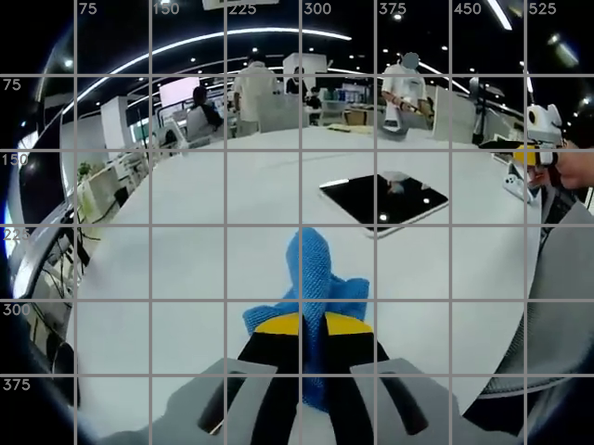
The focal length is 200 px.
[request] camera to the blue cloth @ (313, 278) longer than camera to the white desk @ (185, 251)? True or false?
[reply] false
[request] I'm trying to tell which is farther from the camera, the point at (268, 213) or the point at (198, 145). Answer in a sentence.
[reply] The farther one is the point at (198, 145).
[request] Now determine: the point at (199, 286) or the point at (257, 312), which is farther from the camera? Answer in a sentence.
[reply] The point at (199, 286) is farther.
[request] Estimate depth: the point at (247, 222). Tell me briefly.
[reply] Roughly 29.1 cm.
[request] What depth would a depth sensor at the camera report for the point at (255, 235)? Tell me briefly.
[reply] Around 26.5 cm.
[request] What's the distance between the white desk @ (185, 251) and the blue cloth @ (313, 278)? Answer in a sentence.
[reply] I get 21.6 cm.
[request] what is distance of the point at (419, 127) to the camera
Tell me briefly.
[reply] About 141.4 cm.
